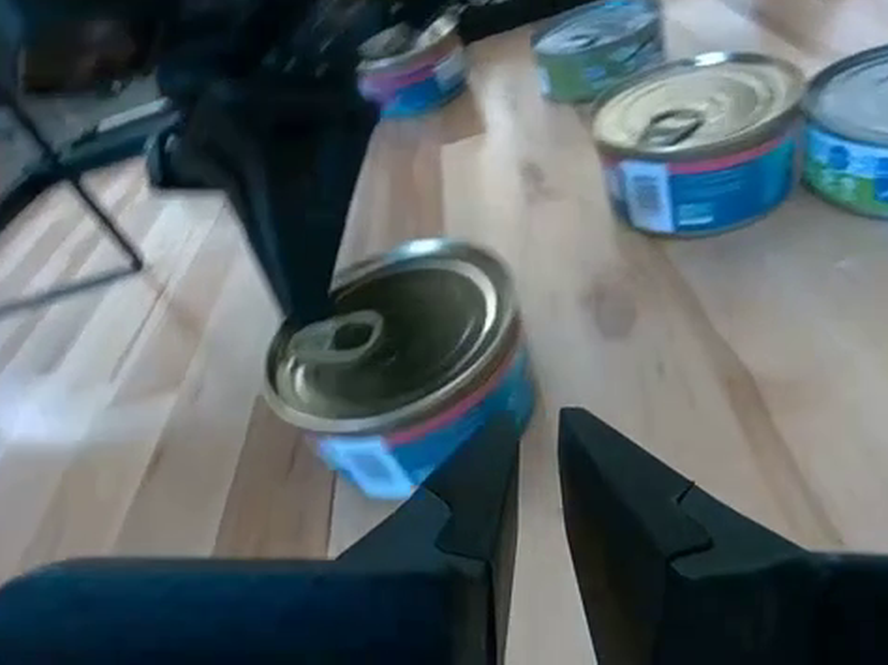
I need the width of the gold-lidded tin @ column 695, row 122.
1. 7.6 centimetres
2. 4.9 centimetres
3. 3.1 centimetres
1
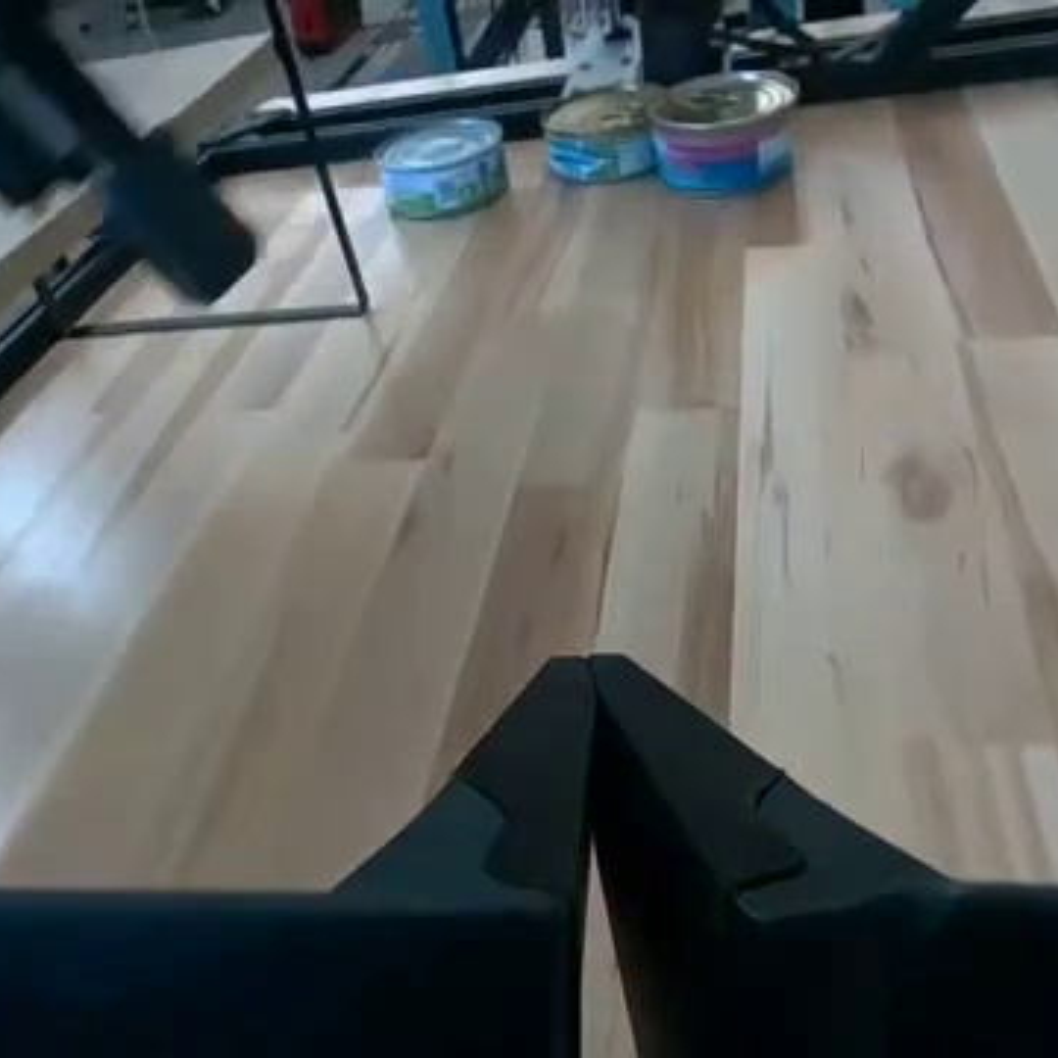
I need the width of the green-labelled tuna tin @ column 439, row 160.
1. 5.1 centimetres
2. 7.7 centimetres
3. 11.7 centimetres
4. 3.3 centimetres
2
